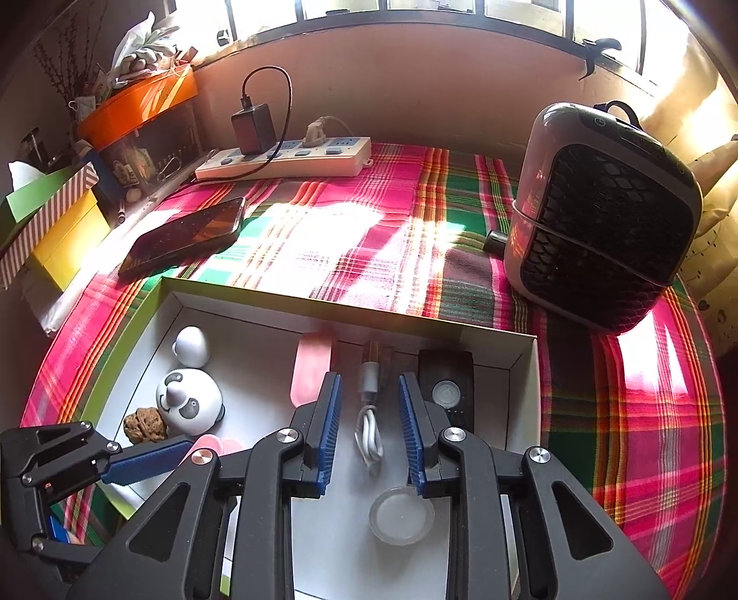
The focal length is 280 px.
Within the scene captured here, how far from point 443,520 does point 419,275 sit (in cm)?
15.3

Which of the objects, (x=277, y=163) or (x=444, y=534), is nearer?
(x=444, y=534)

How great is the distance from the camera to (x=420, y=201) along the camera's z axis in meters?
0.258

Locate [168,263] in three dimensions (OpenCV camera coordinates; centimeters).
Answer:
(-19.8, -4.6, 23.0)

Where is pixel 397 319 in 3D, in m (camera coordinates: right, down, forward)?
(0.014, 0.005, 0.134)

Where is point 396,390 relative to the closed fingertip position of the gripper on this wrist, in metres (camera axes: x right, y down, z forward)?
(0.014, 0.006, 0.015)

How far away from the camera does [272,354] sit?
0.163m

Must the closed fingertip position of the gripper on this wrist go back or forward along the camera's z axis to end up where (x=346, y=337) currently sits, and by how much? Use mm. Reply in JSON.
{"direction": "forward", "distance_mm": 25}

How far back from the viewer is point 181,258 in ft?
0.762

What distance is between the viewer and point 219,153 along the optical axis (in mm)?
364

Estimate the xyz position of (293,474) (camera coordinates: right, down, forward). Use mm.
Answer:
(-20, 45, 67)

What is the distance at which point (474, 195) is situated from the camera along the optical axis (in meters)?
0.264

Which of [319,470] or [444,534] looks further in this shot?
[444,534]

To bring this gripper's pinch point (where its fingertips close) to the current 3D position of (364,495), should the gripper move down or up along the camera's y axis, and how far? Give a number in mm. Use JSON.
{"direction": "down", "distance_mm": 51}

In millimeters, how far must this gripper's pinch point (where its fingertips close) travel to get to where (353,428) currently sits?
25

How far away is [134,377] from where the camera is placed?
0.485 feet

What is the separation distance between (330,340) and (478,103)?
406 millimetres

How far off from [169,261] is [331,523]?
0.866ft

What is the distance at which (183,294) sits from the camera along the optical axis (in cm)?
17.7

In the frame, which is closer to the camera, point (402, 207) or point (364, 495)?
point (364, 495)

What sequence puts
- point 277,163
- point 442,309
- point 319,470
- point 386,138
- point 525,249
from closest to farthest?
1. point 319,470
2. point 525,249
3. point 442,309
4. point 277,163
5. point 386,138

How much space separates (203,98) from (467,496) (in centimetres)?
67.2

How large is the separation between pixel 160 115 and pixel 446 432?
595 millimetres

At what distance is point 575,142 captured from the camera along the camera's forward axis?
0.089 m

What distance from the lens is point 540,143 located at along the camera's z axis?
107 mm

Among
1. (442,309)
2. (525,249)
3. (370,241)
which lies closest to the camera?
(525,249)

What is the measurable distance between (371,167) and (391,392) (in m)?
0.274
